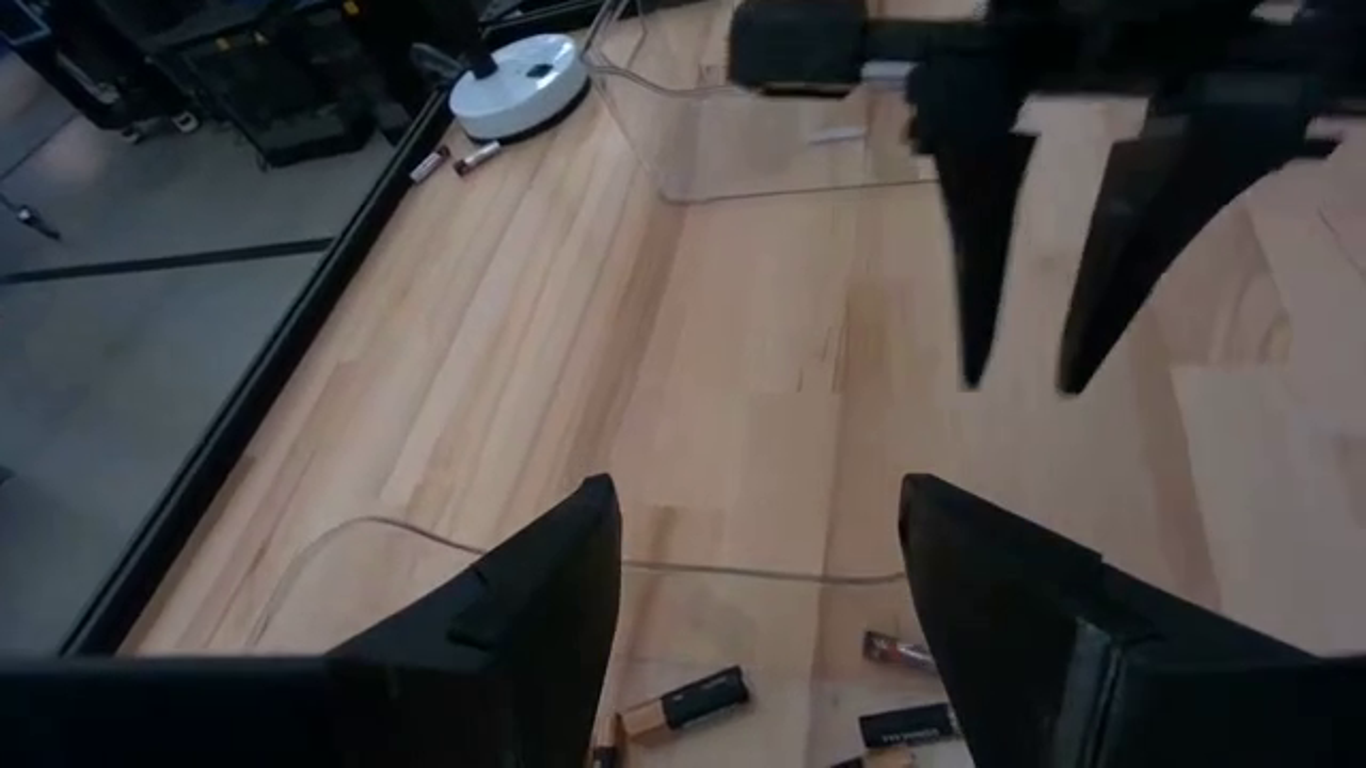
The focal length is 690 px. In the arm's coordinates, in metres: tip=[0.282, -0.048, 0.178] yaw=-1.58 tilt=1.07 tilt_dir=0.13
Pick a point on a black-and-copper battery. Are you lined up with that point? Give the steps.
Black-and-copper battery: at (709, 696)
Spot straight below the gripper: (845, 766)
Error right in the image ≈ -0.046 m
Error up in the image ≈ 0.024 m
Image right, in the arm's axes = (cos(yaw), sin(yaw)) = (cos(-1.58), sin(-1.58)) = (-0.009, -1.000)
Image up, in the arm's axes = (-sin(yaw), cos(yaw)) = (1.000, -0.009)
Move = error right · image right + error up · image up = -0.046 · (-0.009, -1.000) + 0.024 · (1.000, -0.009) = (0.024, 0.046) m
New position = tip + move = (0.282, -0.048) + (0.024, 0.046) = (0.306, -0.002) m
Distance to move = √(0.024² + 0.046²) = 0.052 m
Lined up (within 0.02 m)? 0.052 ≥ 0.02, so no
